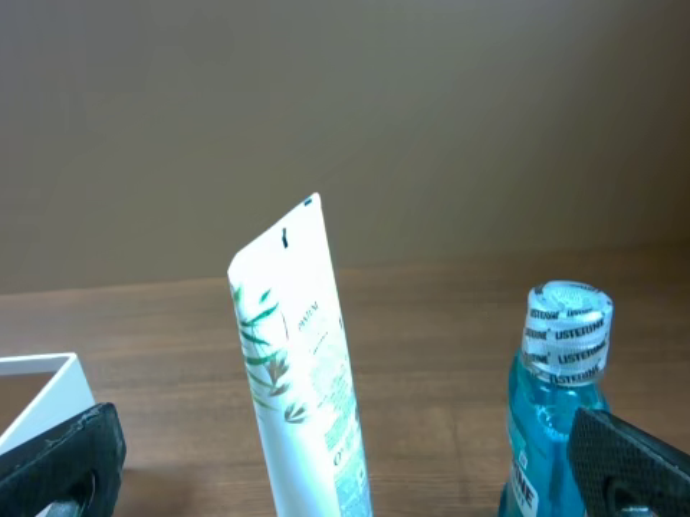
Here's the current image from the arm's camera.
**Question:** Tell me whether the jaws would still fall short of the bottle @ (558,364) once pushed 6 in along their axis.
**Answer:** No.

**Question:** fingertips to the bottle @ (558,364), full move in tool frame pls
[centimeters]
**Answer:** It's 7.4 cm right, 3.6 cm down and 6.8 cm forward.

